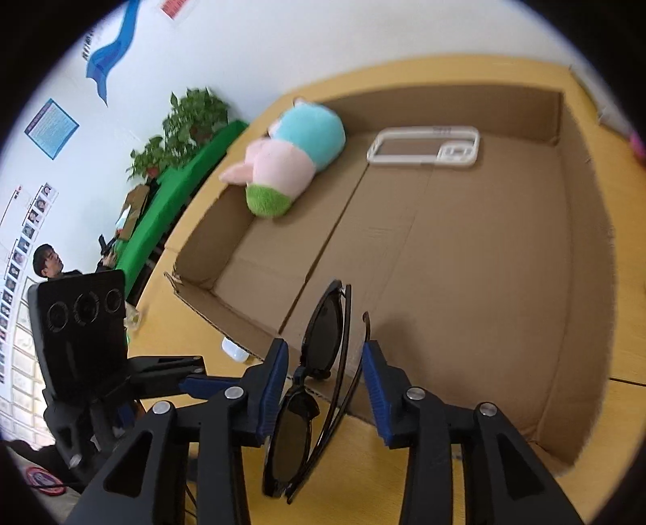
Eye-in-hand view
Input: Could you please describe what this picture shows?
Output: A black gripper with blue-edged fingers is near a pair of dark sunglasses at the edge of an open cardboard box, which holds a plush toy and a white phone case on a yellowish table.
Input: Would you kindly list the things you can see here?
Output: I can see sunglasses, a cardboard box, a plush toy, a white phone case, potted plants, a person, tables and a black gripper.
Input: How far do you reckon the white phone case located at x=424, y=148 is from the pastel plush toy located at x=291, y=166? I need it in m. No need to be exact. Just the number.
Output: 0.17
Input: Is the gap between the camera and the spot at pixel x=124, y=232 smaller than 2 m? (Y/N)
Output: Y
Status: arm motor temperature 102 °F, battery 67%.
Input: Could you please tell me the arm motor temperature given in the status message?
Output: 102 °F
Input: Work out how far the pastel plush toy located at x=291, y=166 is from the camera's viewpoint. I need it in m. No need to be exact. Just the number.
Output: 0.30
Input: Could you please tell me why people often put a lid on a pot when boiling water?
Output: A lid traps heat and steam, so the water boils faster and uses less energy.
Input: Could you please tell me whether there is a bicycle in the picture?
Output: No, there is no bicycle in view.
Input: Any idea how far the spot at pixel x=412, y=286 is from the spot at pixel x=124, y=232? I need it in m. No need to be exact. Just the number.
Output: 1.53
